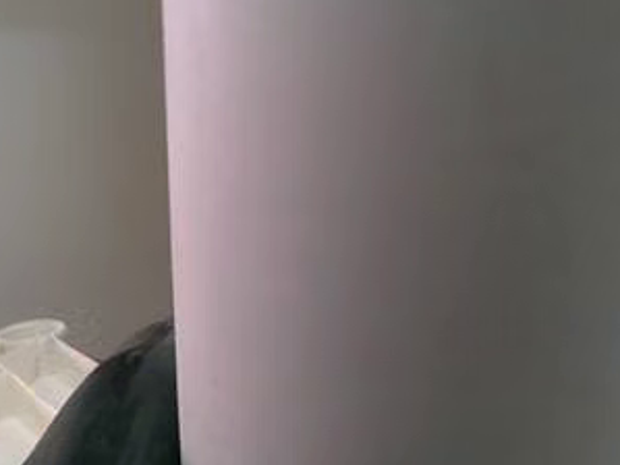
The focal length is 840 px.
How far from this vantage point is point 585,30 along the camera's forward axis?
50mm

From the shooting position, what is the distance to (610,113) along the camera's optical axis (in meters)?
0.053

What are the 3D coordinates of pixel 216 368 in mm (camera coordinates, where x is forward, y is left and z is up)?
(58, 6, -9)

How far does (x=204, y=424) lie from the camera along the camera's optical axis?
0.060m

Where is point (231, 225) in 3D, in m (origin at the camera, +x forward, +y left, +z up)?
(0.054, 0.005, 0.000)

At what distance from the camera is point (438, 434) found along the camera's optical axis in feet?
0.174

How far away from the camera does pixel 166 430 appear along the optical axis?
6.5 centimetres

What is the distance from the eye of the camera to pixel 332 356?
2.08 inches

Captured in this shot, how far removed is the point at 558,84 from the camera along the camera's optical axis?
0.169 ft

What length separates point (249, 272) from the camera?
0.054m

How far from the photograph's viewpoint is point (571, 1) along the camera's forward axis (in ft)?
0.162

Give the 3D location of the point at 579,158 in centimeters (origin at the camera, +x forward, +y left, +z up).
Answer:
(5.4, -1.7, 0.5)
